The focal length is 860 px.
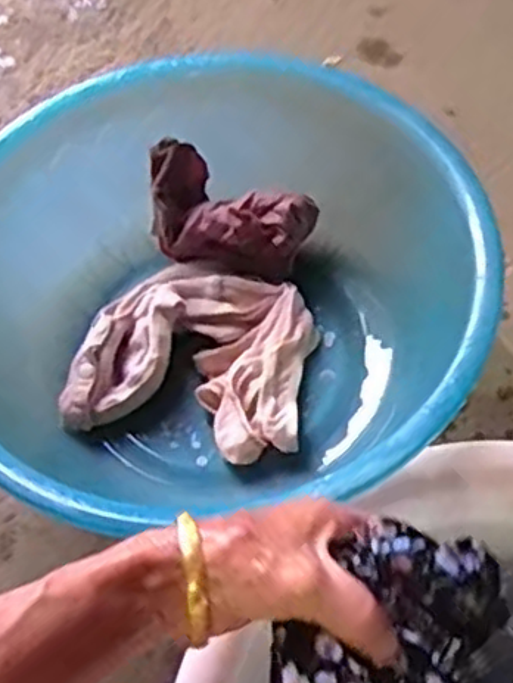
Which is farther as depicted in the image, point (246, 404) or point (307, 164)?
point (307, 164)

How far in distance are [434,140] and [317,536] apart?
32.6 cm

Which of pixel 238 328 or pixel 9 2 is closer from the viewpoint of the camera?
pixel 238 328

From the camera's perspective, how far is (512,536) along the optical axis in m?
0.53

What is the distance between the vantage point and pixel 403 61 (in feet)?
2.80

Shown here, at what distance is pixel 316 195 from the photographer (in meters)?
0.72

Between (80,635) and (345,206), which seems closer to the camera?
(80,635)

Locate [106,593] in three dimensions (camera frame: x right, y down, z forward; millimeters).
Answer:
(-62, 105, 355)

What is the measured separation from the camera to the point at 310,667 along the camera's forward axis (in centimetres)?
35.6

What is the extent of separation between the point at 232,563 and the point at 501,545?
0.24 meters

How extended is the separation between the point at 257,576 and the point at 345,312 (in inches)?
14.58

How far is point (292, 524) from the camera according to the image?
383 mm

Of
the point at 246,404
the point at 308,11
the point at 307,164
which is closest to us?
the point at 246,404

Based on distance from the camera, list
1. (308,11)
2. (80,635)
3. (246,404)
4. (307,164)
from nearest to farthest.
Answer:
(80,635)
(246,404)
(307,164)
(308,11)

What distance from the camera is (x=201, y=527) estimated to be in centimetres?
37.6

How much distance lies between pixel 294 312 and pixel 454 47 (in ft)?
1.25

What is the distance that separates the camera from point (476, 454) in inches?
19.86

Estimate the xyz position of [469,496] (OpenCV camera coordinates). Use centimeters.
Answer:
(13.1, 9.6, 52.3)

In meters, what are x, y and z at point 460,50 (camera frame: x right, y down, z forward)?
(0.205, -0.292, 0.870)

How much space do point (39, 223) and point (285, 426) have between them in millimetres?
250

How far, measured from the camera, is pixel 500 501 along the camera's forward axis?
520 mm

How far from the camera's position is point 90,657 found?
352mm

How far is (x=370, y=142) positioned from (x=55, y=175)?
0.824ft
